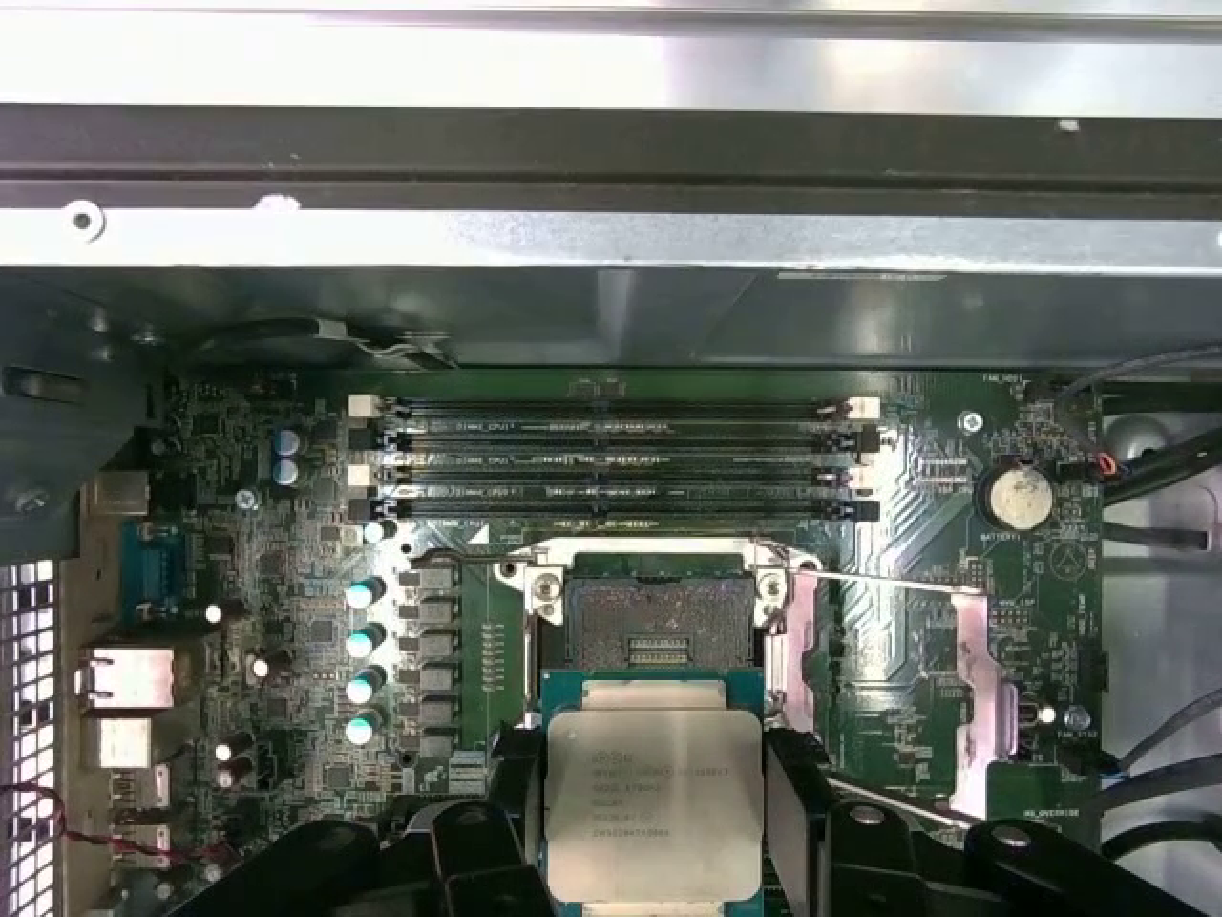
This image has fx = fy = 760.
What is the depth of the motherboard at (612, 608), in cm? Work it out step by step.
Real size ≈ 30.7 cm
Endpoints: (124, 616), (1101, 601)
Apparent size = √((1101 − 124)² + (616 − 601)²) = 977 px
Depth = focal length × real size / apparent size = 760 × 30.7 / 977 = 23.9 cm
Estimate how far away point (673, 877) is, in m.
0.150
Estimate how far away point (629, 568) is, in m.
0.238
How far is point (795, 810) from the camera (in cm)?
12.6
